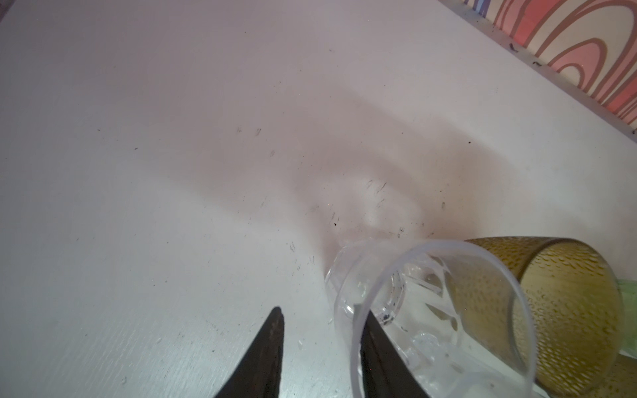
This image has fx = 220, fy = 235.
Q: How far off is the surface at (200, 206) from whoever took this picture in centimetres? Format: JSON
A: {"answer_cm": 15.7}
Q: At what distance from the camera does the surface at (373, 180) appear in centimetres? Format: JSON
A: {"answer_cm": 18.3}
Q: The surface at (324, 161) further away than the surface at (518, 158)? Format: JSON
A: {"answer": false}
